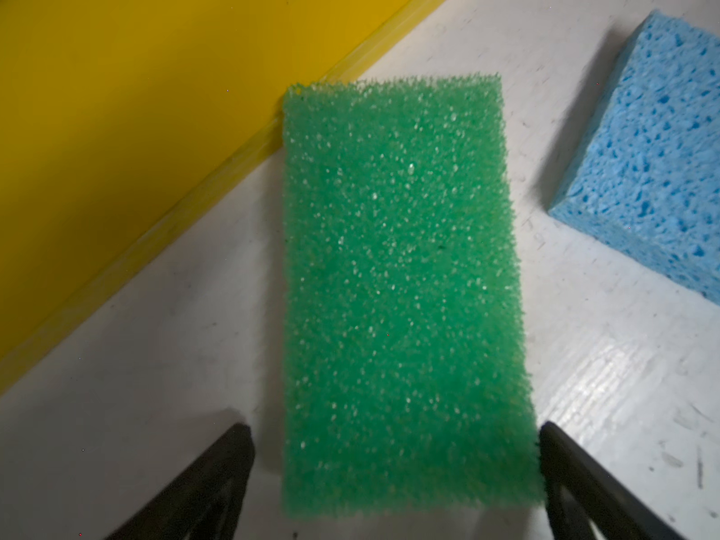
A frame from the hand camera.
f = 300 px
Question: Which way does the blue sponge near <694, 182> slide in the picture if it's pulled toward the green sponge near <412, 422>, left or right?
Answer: left

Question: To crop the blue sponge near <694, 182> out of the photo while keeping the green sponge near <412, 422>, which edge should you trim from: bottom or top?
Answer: top

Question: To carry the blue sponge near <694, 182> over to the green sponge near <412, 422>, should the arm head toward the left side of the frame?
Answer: yes

